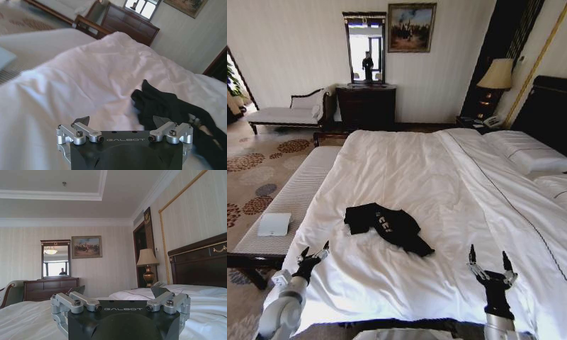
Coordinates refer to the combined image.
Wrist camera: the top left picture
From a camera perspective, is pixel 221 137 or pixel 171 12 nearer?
pixel 221 137

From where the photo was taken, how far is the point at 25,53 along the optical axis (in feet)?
2.287

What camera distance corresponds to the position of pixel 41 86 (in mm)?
255

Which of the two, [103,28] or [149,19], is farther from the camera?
[149,19]

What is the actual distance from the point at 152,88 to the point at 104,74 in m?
0.163

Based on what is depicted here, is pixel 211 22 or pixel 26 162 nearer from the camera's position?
pixel 26 162

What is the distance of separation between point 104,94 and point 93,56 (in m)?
0.191

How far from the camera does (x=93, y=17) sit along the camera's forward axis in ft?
9.176

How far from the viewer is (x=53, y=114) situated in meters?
0.243

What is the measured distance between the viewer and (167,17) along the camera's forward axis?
3040 mm

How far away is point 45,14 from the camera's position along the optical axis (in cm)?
314.4

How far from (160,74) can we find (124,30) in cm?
234.5

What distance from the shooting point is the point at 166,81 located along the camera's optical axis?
71.8 centimetres

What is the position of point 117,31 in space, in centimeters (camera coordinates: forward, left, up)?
(289.4, -7.0, 115.7)

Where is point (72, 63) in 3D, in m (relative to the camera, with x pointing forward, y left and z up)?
(0.361, 0.107, 0.059)

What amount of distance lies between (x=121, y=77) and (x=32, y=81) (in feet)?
1.058

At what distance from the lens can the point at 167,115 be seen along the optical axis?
0.323 metres
